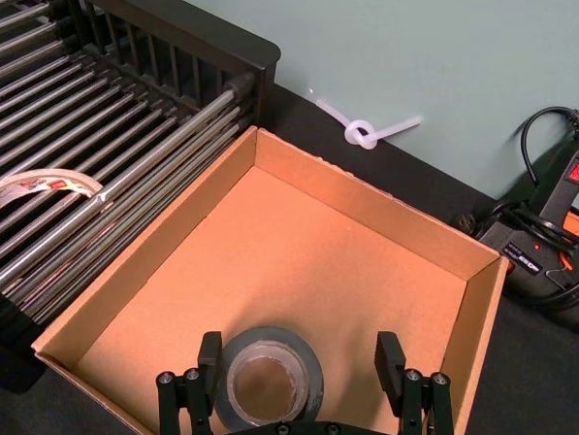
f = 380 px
The brown box at pixel column 294, row 253 is at a depth of 27.2 centimeters.
In this image, the depth of the silver tape at pixel column 267, row 380 is roughly 22.0 centimeters.
Comparing pixel column 253, row 161 and pixel column 3, row 294, the smaller distance from the camera belongs to pixel column 3, row 294.
How much farther pixel column 531, row 207 is than pixel column 106, row 397 from the camera: 5.1 centimeters.
Pixel column 521, row 378 has a depth from the camera of 23.9 centimeters.
Of pixel column 394, row 215 and pixel column 97, row 225, the one nearer the lens is pixel column 97, row 225.
